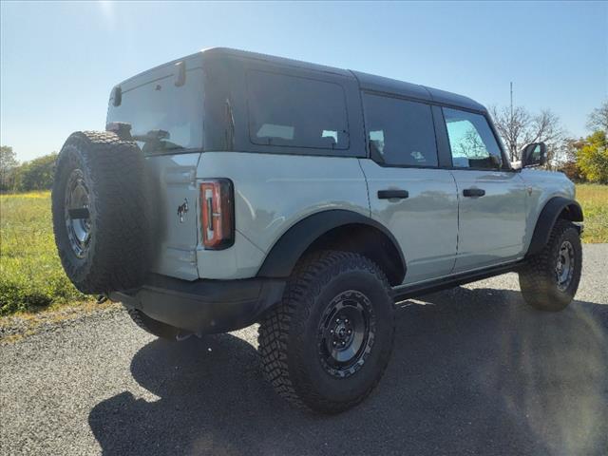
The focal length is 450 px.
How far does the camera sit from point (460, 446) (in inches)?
88.7

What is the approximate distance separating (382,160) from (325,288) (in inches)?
42.2

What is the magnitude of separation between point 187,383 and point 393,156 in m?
2.12

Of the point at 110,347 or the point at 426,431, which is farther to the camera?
the point at 110,347

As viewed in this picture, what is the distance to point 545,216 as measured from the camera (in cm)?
434

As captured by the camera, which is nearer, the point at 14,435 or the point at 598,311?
the point at 14,435

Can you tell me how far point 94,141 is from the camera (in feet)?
7.73

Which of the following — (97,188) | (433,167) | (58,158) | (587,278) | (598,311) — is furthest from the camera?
(587,278)

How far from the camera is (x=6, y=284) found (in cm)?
482

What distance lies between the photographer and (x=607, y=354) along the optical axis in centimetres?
339

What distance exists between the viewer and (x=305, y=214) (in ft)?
8.11

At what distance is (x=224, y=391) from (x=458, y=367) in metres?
1.67

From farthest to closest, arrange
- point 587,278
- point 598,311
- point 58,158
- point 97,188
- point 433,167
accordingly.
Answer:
1. point 587,278
2. point 598,311
3. point 433,167
4. point 58,158
5. point 97,188

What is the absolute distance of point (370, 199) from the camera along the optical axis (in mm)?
2814

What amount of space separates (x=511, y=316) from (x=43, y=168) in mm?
79549

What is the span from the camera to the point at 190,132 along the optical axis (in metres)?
2.41

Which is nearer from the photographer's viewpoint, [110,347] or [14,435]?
[14,435]

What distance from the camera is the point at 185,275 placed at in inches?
92.4

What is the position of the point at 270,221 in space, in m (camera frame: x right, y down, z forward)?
(-0.18, -0.03, 2.31)

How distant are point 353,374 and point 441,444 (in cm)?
59

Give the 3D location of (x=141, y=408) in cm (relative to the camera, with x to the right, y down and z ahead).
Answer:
(-98, 109, 269)

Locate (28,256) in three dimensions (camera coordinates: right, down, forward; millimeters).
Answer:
(-4468, 469, 7207)

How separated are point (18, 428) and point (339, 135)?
2.51 meters
